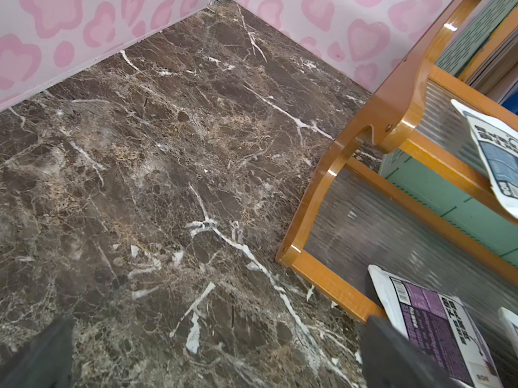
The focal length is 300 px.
Prompt: How far does the mint-green divider rack seen at (404,171) sit to either side of the jaws?
Response: 0.234m to the right

Prompt: Along the approach direction, how far is the mint-green divider rack seen at (404,171) past the fingertips?
Response: 0.272m

